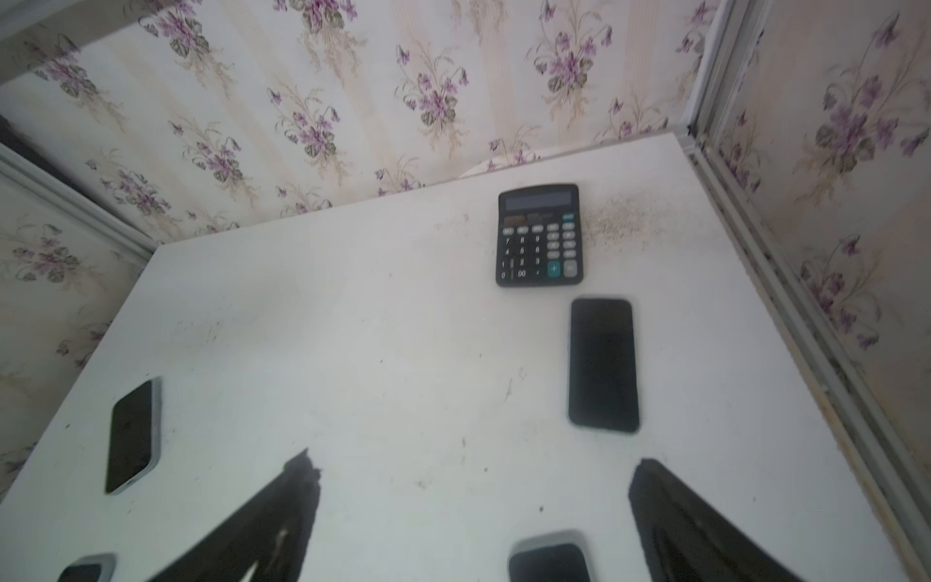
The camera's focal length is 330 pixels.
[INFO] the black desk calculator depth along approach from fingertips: 418 mm
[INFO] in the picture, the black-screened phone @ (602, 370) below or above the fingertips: above
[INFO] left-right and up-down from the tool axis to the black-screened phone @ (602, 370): 151 mm right, 156 mm down
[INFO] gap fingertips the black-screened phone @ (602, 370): 314 mm
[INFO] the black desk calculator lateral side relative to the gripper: right
